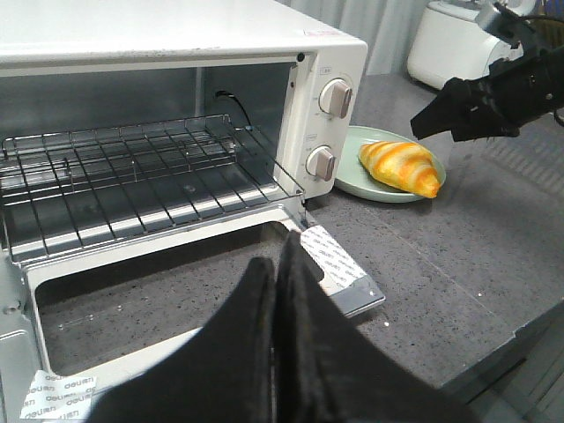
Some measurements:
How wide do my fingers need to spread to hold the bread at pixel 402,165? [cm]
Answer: It's about 6.0 cm across.
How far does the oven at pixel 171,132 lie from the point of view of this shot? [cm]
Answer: About 56.6 cm from the camera.
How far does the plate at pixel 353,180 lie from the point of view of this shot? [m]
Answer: The depth is 0.585 m.
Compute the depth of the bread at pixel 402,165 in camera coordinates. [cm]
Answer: Looks like 54.1 cm.
